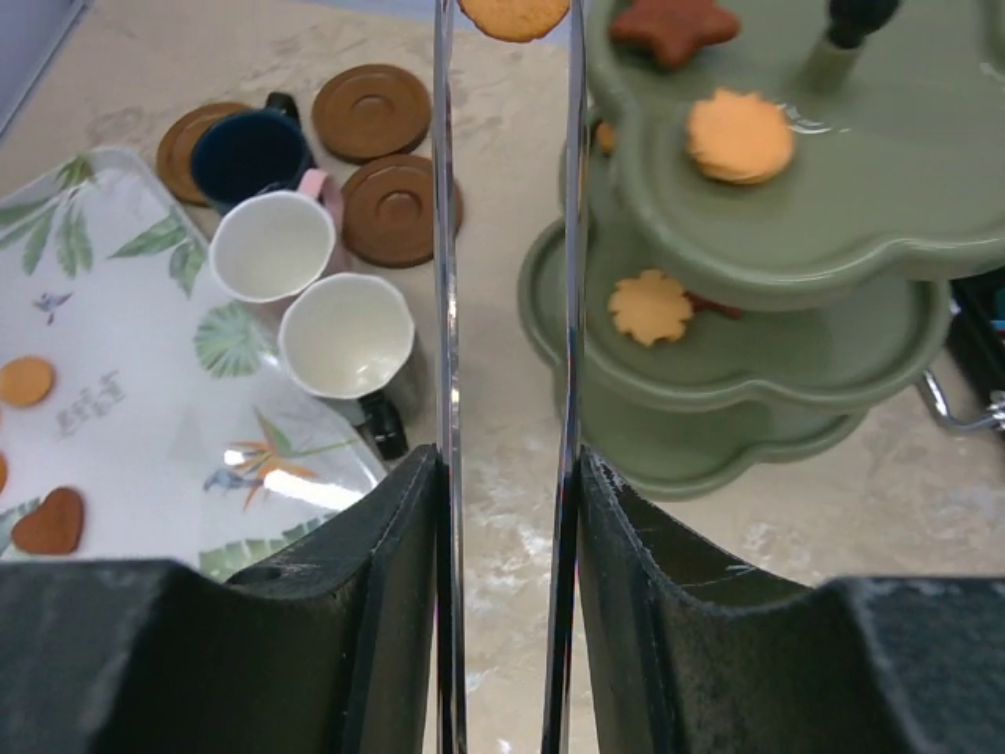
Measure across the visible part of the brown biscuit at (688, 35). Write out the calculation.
True size ≈ 5.1 cm
Opposite edges: (610, 35), (735, 35)
Apparent size = 735 − 610 = 125 px
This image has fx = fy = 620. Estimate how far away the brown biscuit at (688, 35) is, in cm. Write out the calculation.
Depth = focal length × true size / apparent size = 620 × 5.1 / 125 = 25.3 cm
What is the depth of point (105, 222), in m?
0.534
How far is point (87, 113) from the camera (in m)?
0.581
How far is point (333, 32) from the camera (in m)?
0.607
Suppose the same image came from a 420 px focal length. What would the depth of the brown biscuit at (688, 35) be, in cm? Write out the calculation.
Depth = focal length × true size / apparent size = 420 × 5.1 / 125 = 17.1 cm
